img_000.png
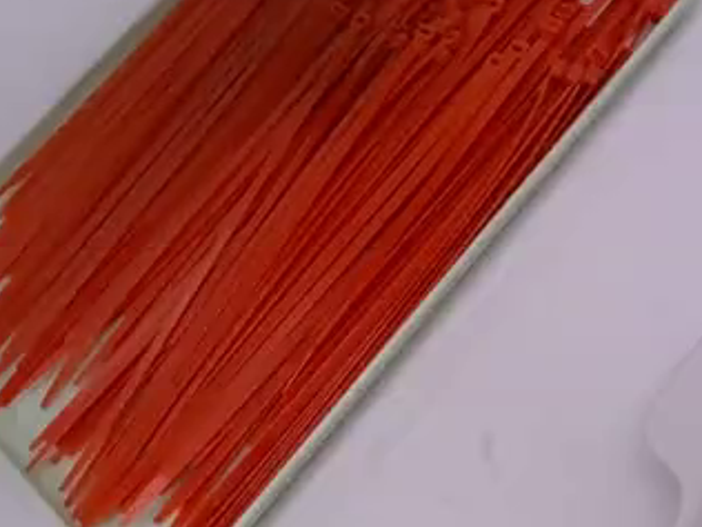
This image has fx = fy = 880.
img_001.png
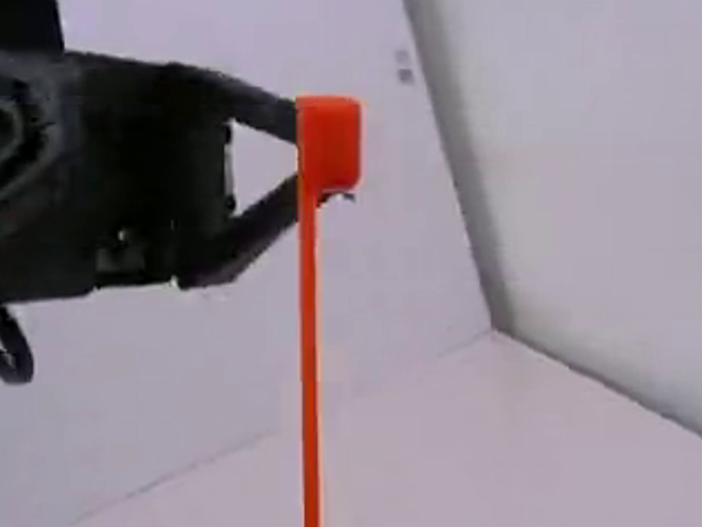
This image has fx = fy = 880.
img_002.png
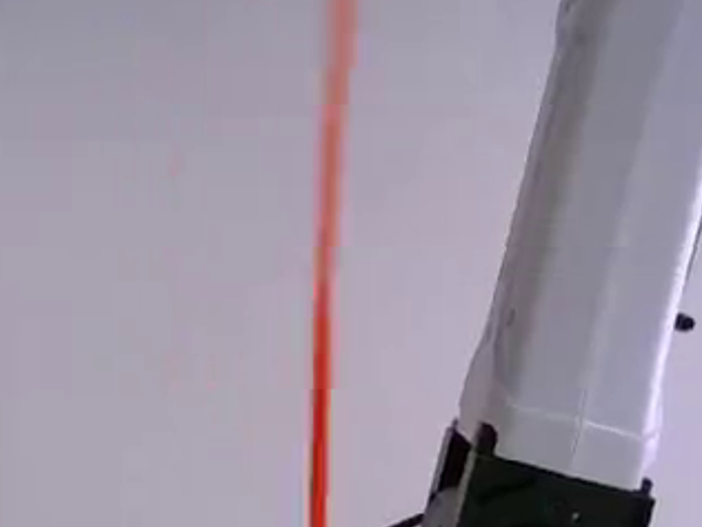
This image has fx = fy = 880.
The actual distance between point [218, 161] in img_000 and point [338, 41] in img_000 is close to 8.5 centimeters.
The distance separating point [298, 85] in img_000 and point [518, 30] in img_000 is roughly 10.8 centimeters.
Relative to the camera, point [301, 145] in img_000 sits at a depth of 41.6 centimeters.
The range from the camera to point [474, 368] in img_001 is 92.0 centimeters.
